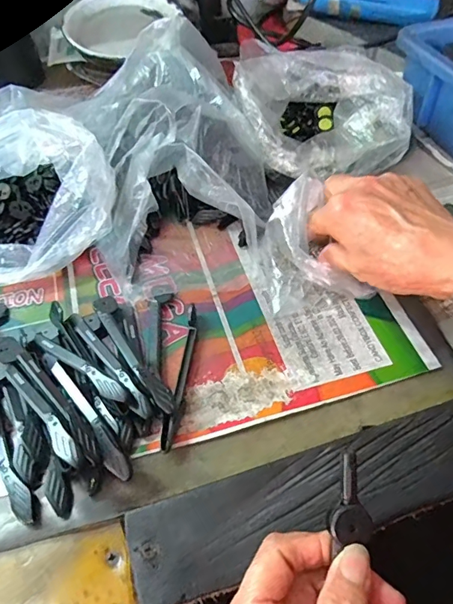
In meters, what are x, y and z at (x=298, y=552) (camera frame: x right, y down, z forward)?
(0.035, 0.120, 0.218)

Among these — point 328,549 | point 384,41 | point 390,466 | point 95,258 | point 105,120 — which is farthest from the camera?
point 384,41

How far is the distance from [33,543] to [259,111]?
353 mm

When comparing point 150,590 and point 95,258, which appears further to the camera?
point 95,258

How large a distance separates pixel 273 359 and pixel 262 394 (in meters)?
0.03

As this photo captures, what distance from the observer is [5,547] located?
243 mm

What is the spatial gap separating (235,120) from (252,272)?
0.14m

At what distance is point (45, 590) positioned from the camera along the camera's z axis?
0.23 m

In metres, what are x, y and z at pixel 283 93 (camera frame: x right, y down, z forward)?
(0.053, -0.195, 0.425)

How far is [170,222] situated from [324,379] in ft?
0.63

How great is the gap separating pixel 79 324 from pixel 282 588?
0.21m

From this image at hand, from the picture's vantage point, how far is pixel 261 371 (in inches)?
12.18

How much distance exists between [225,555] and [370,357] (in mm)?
158

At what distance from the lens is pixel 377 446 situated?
27.0 cm

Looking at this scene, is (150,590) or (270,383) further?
(270,383)

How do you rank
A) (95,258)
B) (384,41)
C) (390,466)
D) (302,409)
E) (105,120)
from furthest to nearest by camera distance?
(384,41), (105,120), (95,258), (302,409), (390,466)

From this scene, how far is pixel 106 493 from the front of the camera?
0.26 m

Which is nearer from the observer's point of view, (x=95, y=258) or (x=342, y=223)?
(x=342, y=223)

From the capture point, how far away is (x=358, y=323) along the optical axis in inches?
13.12

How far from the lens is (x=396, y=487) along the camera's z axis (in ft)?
0.85

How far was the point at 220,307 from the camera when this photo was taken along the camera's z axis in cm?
34.3

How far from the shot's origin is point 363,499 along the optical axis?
0.25m

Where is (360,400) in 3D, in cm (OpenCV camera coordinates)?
(8.7, 6.5, 29.7)
